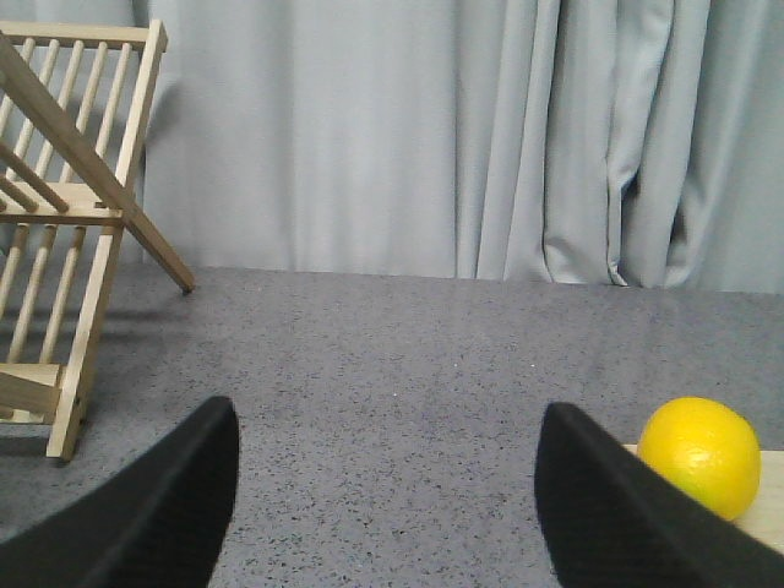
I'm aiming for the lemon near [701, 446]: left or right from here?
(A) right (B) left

A

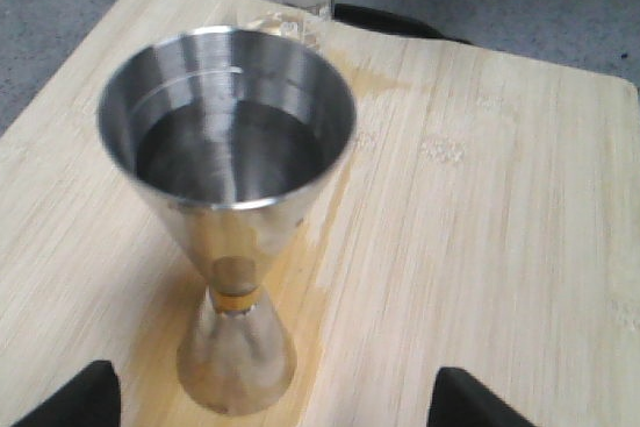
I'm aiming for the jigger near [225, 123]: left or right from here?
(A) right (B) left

B

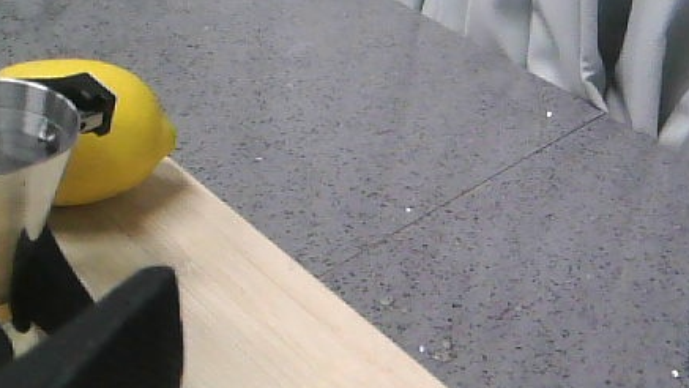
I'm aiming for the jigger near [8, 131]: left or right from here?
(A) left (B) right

A

